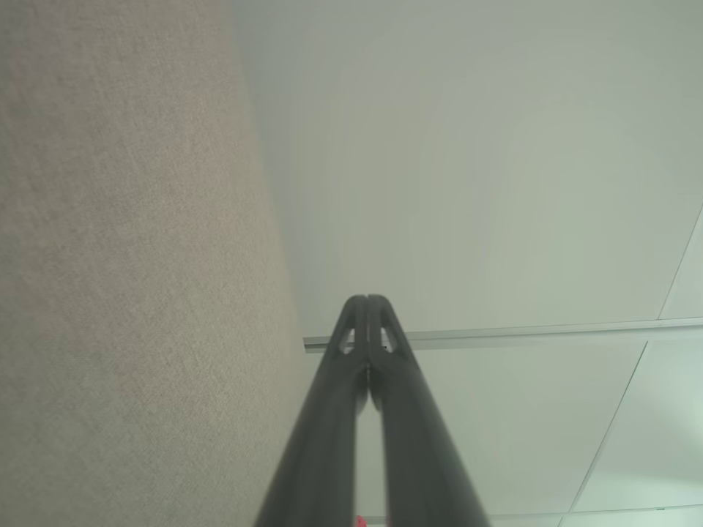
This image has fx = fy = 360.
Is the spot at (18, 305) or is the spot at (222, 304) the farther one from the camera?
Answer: the spot at (222, 304)
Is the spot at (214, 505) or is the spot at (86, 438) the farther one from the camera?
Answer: the spot at (214, 505)
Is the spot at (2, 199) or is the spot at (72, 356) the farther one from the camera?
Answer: the spot at (72, 356)
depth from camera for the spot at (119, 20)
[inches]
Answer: about 7.0 inches
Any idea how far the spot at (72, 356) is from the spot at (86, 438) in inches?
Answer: about 1.5 inches
